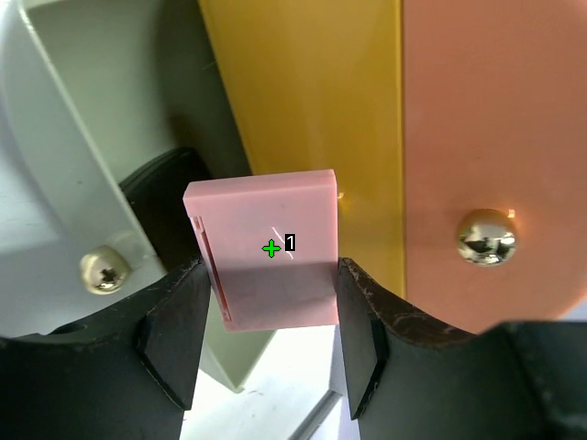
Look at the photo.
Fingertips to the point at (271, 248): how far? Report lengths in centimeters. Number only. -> 2.0
